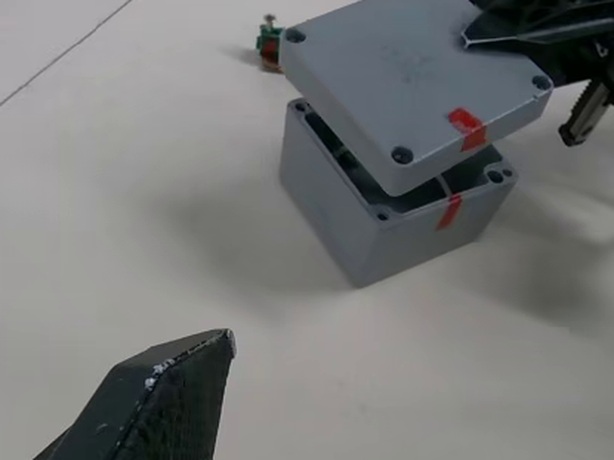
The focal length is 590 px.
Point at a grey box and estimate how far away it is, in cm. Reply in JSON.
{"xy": [378, 234], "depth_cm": 21.5}
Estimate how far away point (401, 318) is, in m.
0.23
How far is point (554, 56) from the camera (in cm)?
22.2
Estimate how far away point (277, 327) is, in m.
0.22
